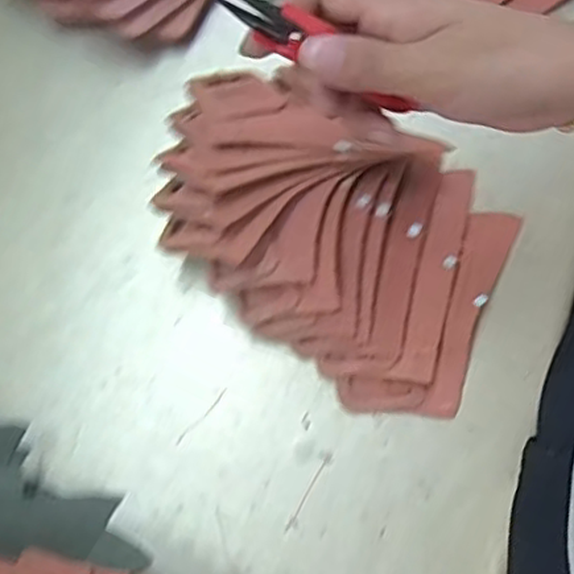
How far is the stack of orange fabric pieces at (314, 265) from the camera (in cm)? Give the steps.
Opposite edges: (157, 159), (480, 316)
Physical span ≈ 20.9 cm
Apparent span = √((480 − 157)² + (316 − 159)²) = 359 px
Focal length ≈ 740 px
Distance from the camera = focal length × physical span ÷ apparent span = 740 × 20.9 ÷ 359 = 43.1 cm
